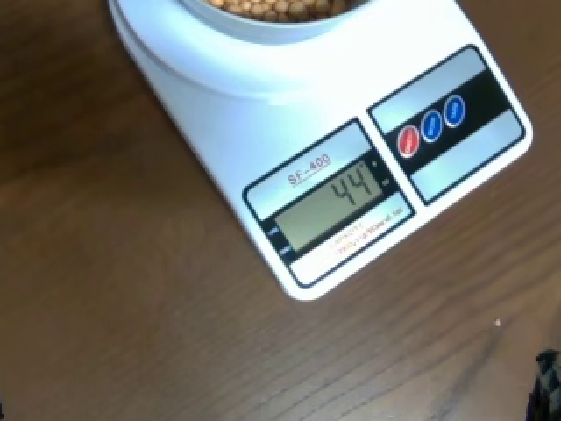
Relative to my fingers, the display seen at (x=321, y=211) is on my right.
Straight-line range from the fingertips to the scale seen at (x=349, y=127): 8 inches.
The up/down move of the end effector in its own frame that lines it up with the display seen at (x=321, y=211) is 2 inches down.
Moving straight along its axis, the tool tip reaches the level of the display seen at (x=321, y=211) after 7 inches.
